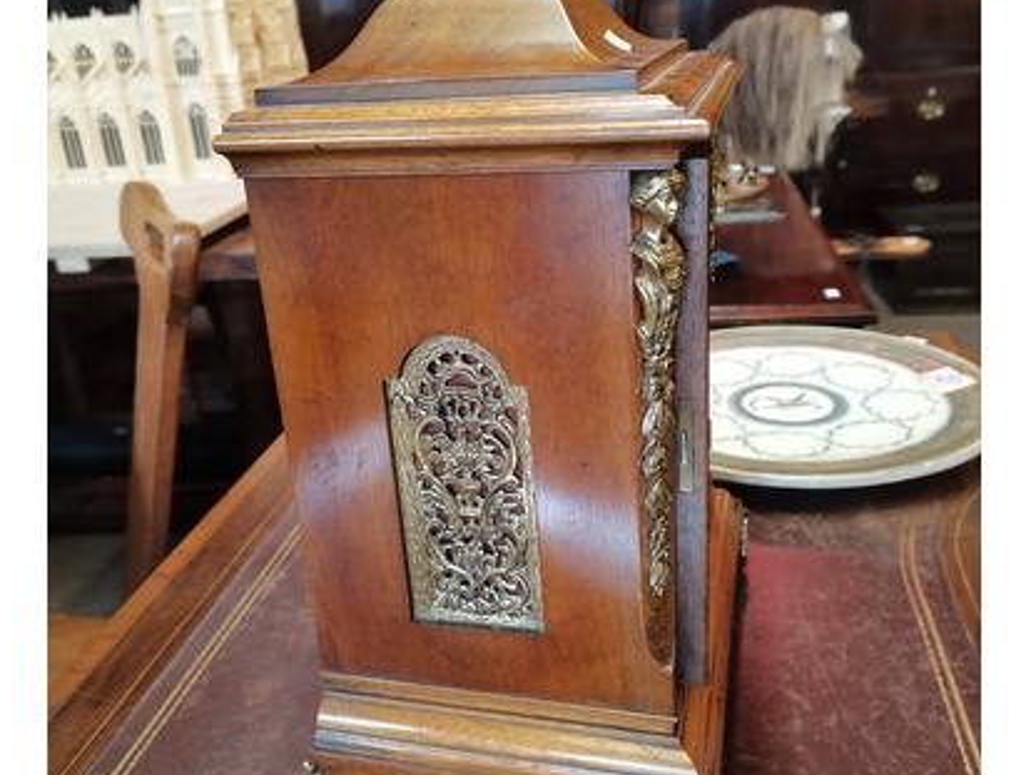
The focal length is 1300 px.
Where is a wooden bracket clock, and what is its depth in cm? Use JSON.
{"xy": [501, 402], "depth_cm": 75.1}
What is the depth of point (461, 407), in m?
0.758
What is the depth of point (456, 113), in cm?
68.9
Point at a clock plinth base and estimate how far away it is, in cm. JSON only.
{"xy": [551, 748], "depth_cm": 79.0}
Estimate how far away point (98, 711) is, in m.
0.918
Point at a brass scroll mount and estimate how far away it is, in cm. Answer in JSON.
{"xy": [658, 389], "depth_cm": 72.6}
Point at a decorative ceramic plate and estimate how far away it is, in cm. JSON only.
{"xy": [837, 407], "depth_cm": 119.6}
